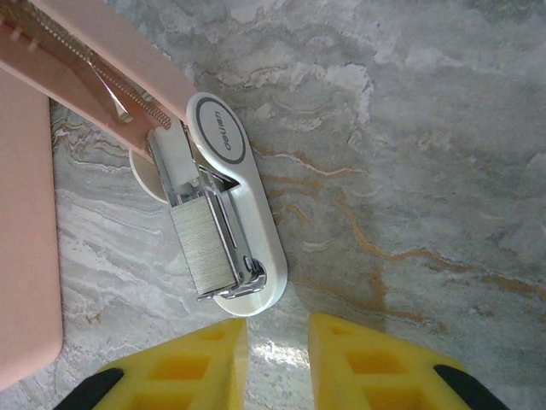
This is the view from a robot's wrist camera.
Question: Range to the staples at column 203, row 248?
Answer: 9.5 centimetres

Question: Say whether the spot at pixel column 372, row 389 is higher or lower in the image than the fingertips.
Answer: lower

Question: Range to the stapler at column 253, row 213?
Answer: 9.8 centimetres

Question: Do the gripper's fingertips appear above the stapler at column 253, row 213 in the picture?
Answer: no

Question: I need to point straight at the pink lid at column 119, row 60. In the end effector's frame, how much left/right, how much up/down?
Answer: left 3.4 centimetres / up 7.0 centimetres

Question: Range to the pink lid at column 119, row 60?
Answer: 7.1 centimetres

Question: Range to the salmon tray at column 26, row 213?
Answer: 15.0 centimetres

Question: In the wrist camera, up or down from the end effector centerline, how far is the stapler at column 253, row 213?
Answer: up 2.8 centimetres

